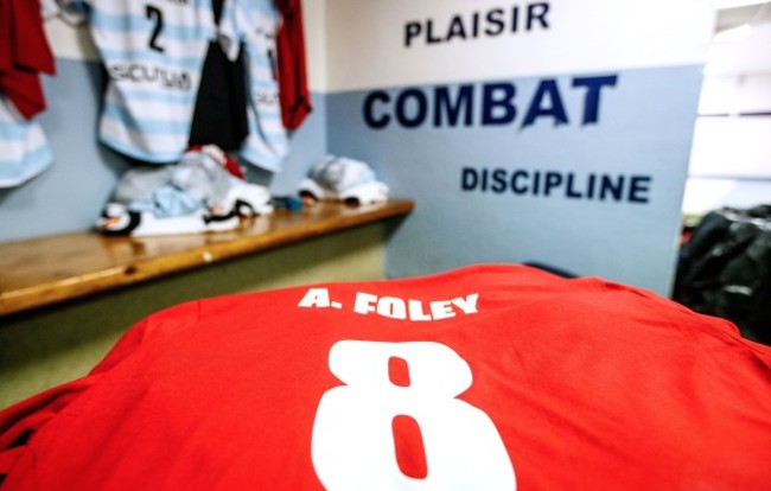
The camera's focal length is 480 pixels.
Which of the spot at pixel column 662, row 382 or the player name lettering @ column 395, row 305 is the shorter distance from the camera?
The spot at pixel column 662, row 382
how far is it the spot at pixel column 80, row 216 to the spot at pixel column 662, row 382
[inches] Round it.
Around 40 in
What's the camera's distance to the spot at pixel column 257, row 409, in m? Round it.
Around 0.47 m
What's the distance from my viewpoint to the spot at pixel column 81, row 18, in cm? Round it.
Around 88 cm
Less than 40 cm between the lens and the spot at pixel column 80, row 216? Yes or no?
No
